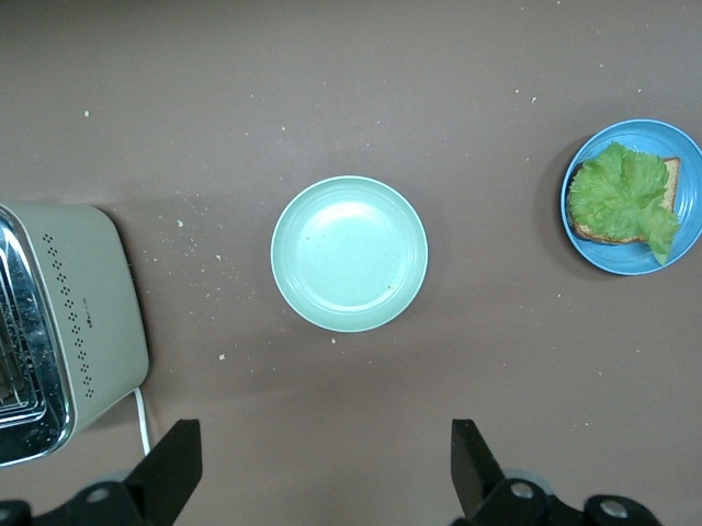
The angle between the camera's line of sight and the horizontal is 85°.
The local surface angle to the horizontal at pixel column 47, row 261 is 89°.
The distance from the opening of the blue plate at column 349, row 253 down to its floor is 1.6 cm.
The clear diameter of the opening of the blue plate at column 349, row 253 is 18.6 cm.
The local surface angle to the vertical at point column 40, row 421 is 85°.
